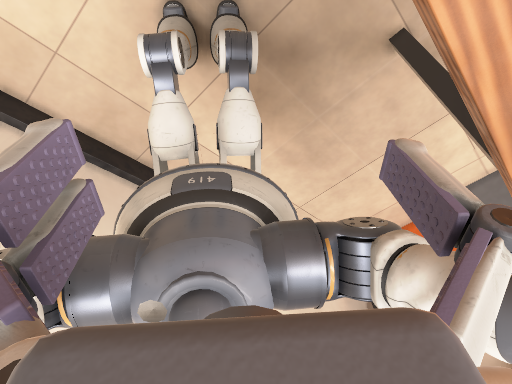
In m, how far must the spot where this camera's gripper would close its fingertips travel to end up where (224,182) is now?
0.363

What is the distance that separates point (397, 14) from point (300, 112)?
1.582 ft

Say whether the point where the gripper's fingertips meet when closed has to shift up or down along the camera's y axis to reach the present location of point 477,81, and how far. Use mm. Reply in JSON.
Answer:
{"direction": "up", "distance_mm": 101}

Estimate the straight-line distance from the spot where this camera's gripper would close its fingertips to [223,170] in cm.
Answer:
40.7

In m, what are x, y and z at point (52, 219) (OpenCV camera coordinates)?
(-0.070, 0.009, 0.109)

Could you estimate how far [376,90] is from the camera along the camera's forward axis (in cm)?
132.6

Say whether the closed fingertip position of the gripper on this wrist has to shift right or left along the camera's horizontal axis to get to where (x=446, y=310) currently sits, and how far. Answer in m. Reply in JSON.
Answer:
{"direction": "right", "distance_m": 0.046}

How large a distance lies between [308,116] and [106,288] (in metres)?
1.188

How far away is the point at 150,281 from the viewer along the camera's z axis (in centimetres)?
34.7

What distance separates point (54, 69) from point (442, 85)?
4.131ft

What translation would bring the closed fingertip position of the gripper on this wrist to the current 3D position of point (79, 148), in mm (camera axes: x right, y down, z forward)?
(-60, -5, -11)

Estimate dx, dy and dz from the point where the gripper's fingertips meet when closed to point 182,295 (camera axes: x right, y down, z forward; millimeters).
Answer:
(-71, 122, 208)

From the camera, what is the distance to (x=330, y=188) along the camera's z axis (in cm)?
177.8

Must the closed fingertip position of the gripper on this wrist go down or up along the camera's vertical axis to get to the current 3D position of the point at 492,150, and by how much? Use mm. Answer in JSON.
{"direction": "up", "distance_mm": 46}

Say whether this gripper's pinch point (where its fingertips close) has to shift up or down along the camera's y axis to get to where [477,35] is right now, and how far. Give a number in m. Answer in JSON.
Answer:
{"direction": "up", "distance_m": 0.129}

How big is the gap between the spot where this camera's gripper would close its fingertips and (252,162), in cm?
65.6

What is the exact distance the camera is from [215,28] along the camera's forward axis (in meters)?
0.956

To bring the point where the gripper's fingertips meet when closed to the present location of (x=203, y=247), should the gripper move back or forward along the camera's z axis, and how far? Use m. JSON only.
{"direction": "forward", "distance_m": 0.228}

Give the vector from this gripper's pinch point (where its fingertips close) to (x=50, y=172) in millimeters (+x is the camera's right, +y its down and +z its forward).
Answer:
(-59, 5, -30)

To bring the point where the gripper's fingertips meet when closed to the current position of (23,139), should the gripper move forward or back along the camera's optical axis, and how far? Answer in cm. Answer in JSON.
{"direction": "back", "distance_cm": 3.1}
